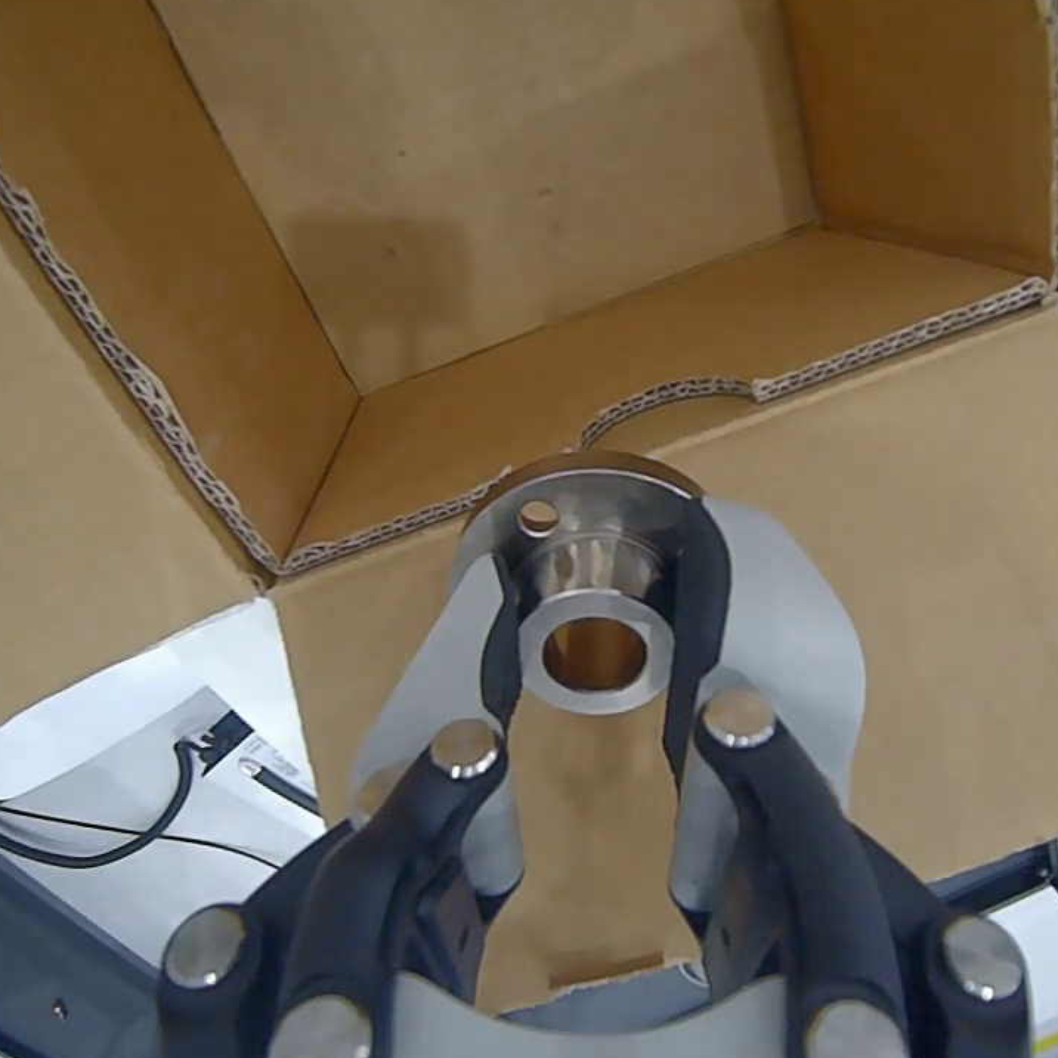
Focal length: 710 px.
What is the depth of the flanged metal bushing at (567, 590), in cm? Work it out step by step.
True size ≈ 4.6 cm
Endpoints: (549, 702), (590, 453)
Size in pixels = √((590 - 549)² + (702 - 453)²) = 252 px
Depth = focal length · true size / size in pixels = 710 · 4.6 / 252 = 13.0 cm
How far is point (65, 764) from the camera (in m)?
0.699
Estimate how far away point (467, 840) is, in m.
0.083
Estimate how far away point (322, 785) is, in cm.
17.8
